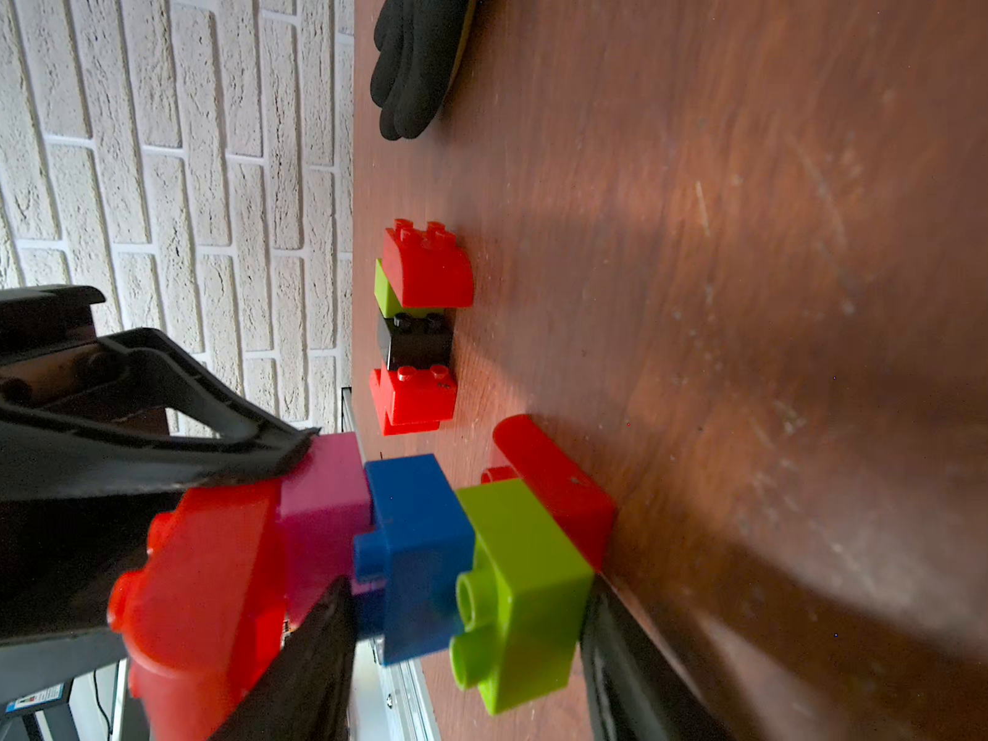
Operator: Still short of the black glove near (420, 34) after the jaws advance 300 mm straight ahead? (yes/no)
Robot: No
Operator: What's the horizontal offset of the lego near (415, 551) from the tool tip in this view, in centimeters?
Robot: Left by 1.2 cm
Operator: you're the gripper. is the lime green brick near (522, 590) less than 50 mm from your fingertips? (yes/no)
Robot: Yes
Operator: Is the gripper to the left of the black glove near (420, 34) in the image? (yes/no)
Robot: No
